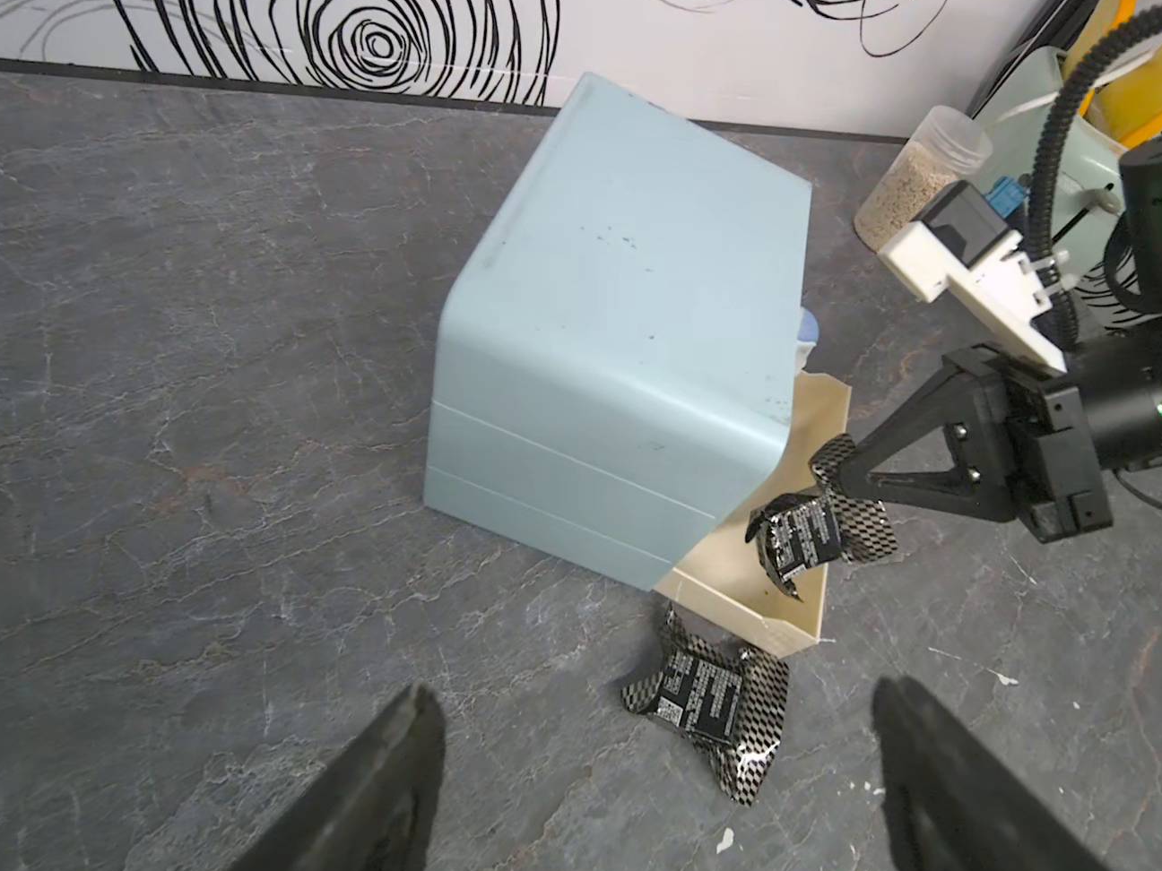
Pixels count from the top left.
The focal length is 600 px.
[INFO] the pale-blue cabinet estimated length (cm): 21.8
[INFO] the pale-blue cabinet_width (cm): 12.8
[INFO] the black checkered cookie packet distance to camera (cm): 30.0
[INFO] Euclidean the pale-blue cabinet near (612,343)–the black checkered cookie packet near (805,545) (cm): 15.4
